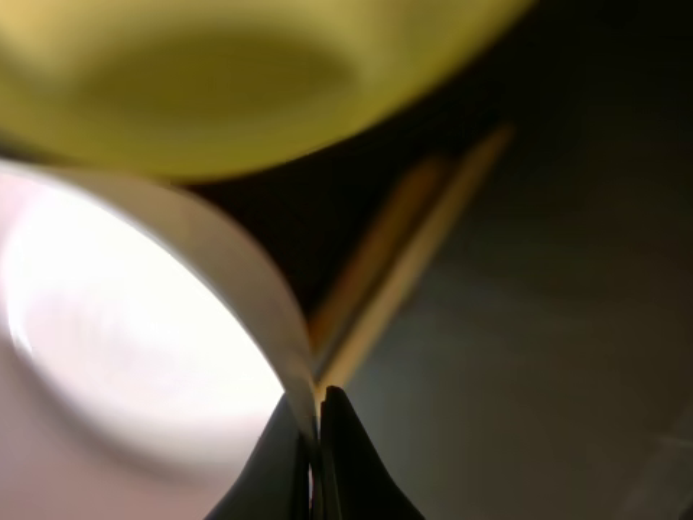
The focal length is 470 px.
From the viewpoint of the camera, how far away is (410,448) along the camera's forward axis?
160 millimetres

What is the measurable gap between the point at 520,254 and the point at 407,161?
4.3 centimetres

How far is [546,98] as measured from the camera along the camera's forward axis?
0.127 meters

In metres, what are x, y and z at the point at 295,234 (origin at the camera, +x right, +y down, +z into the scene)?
(-0.015, -0.007, 0.138)

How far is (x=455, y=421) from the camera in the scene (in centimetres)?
15.7

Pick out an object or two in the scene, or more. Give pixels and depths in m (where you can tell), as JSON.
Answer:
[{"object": "bowl", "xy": [64, 332]}, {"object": "chopsticks", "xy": [403, 247], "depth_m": 0.139}]

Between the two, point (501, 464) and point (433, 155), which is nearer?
point (433, 155)

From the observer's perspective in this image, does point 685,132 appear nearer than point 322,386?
Yes

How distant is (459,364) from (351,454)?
9.1 centimetres

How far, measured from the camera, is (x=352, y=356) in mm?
150

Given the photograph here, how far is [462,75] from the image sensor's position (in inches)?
4.92

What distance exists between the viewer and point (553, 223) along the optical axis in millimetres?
137

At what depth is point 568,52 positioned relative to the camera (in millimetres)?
123

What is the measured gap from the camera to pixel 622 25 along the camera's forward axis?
122 millimetres

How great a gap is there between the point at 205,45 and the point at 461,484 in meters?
0.160

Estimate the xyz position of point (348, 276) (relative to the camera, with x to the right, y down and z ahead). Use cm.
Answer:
(0.0, 0.5, 14.2)

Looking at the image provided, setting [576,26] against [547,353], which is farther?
[547,353]

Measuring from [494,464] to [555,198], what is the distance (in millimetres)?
90
